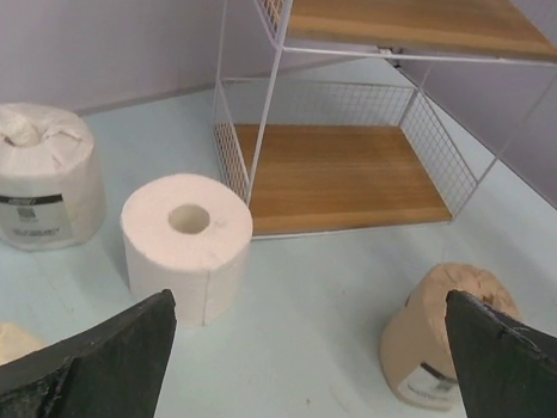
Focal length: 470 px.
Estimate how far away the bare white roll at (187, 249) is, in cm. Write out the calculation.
True size ~ 10.6 cm
Edge pixels: (123, 233), (245, 264)
Size in pixels = sqrt((245 - 123)**2 + (264 - 233)**2) = 126 px
Depth = focal length * true size / size in pixels = 470 * 10.6 / 126 = 39.5 cm
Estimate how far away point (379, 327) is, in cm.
51.4
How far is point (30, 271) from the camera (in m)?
0.450
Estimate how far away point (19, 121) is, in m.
0.413
